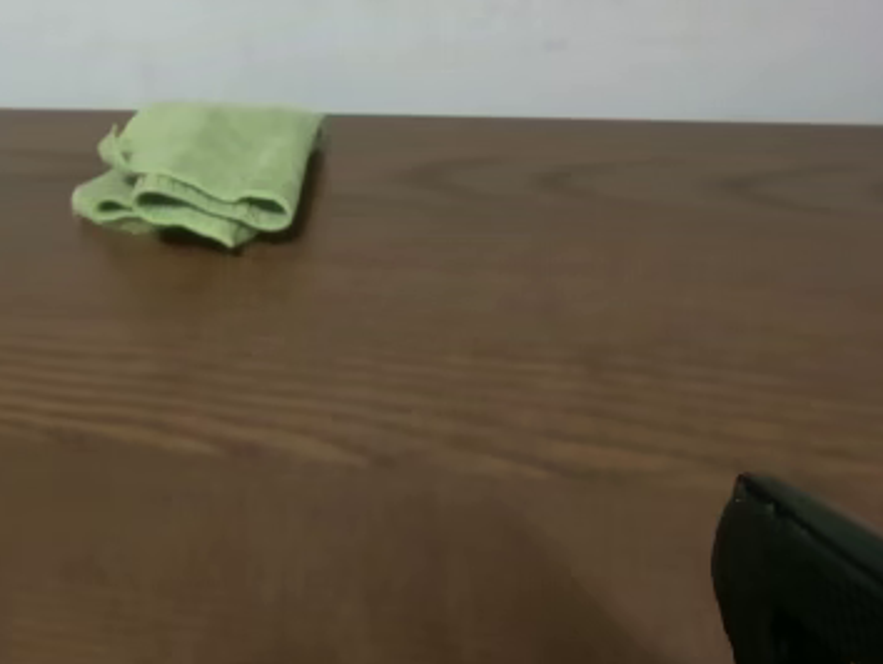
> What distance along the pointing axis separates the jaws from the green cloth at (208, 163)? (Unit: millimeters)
~376 millimeters
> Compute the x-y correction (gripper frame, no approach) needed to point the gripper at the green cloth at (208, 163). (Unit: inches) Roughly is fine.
Left by 3 inches / down by 4 inches
